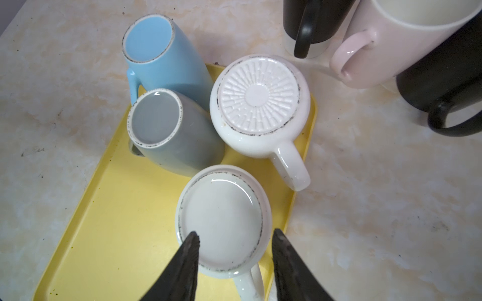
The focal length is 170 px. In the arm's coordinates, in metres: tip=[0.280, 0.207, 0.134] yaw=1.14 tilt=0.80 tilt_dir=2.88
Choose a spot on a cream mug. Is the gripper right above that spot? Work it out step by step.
Cream mug: at (224, 219)
Going straight down, the gripper lands at: (241, 228)
Offset right in the picture ~ -0.014 m
Offset up in the picture ~ 0.006 m
Picture right, in the arm's axes = (cos(yaw), sin(yaw)) = (cos(1.14), sin(1.14)) = (0.418, 0.909)
Picture up, in the arm's axes = (-sin(yaw), cos(yaw)) = (-0.909, 0.418)
Move = offset right * picture right + offset up * picture up = -0.014 * (0.418, 0.909) + 0.006 * (-0.909, 0.418) = (-0.011, -0.010) m
Target = tip + move = (0.280, 0.207) + (-0.011, -0.010) = (0.269, 0.197) m
Distance to move = sqrt((-0.011)**2 + (-0.010)**2) = 0.015 m
Lined up (within 0.02 m)? 0.015 < 0.02, so yes
